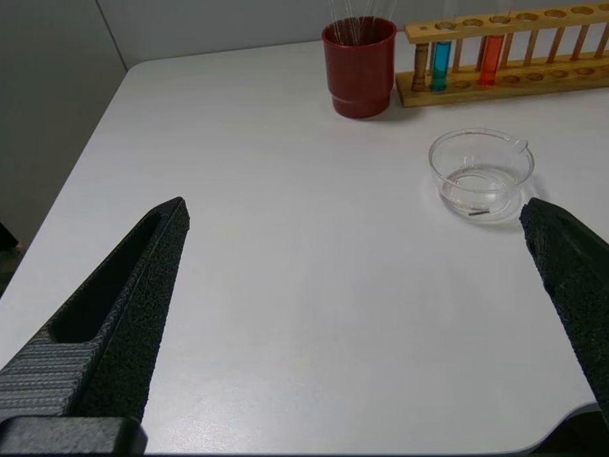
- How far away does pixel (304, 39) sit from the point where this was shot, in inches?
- 26.1 inches.
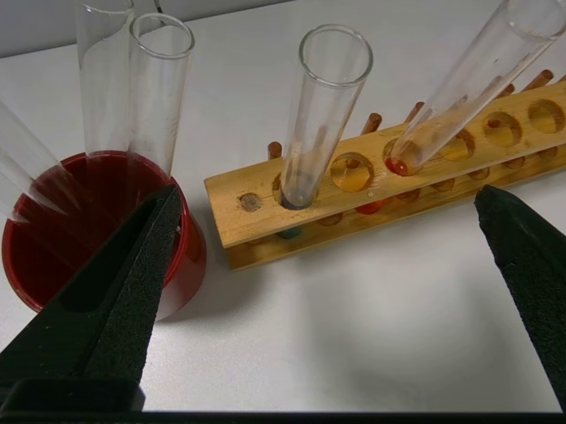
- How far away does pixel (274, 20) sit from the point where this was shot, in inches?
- 12.8 inches.
